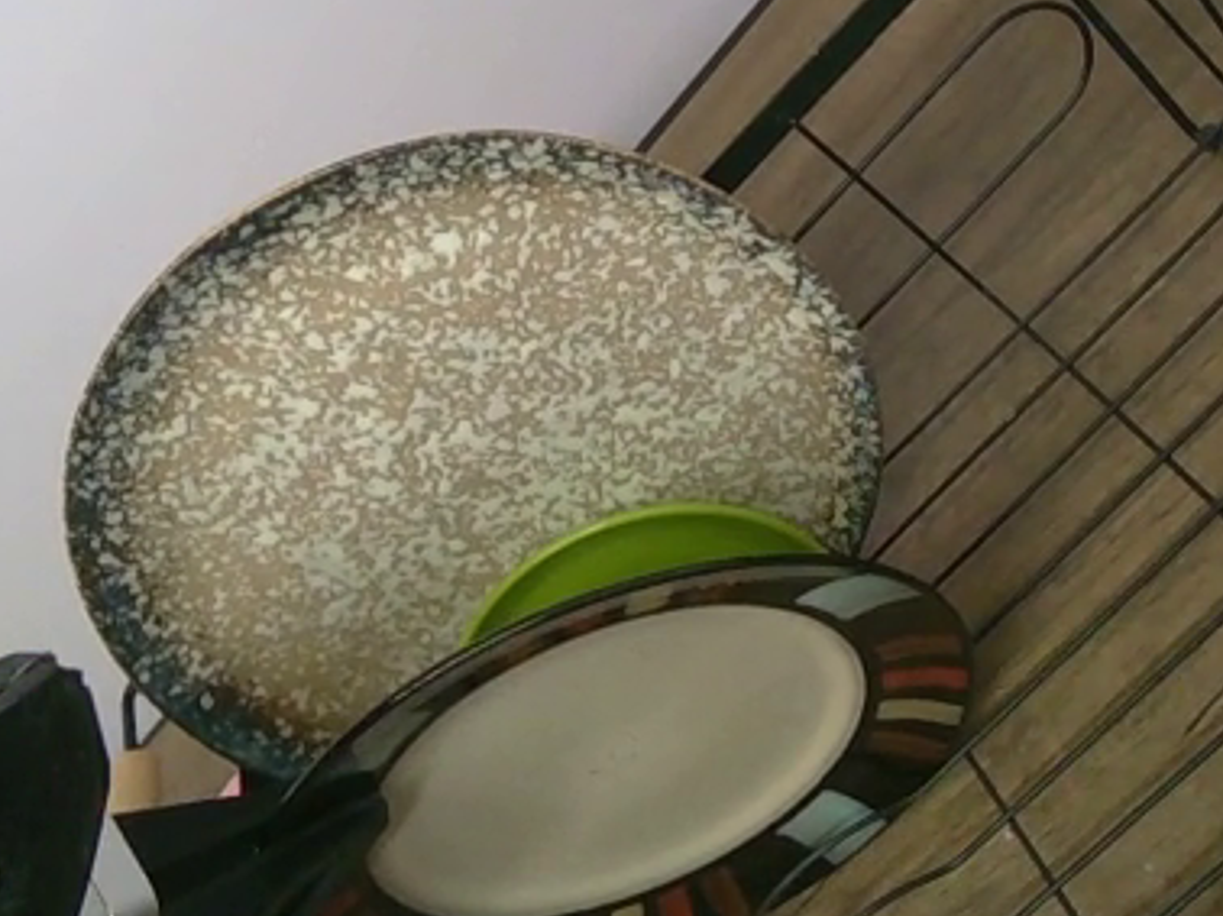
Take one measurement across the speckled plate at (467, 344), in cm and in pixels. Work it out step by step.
Physical size ≈ 25.7 cm
Opposite edges: (75, 565), (808, 272)
Size in the image = √((808 − 75)² + (565 − 272)²) = 789 px
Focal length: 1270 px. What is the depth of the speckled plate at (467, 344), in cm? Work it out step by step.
Depth = focal length × physical size ÷ size in the image = 1270 × 25.7 ÷ 789 = 41.4 cm
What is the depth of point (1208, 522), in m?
0.411
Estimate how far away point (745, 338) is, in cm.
44.0
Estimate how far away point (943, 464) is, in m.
0.499
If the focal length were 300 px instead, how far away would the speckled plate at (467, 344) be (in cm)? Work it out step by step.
Depth = focal length × physical size ÷ size in the image = 300 × 25.7 ÷ 789 = 9.8 cm
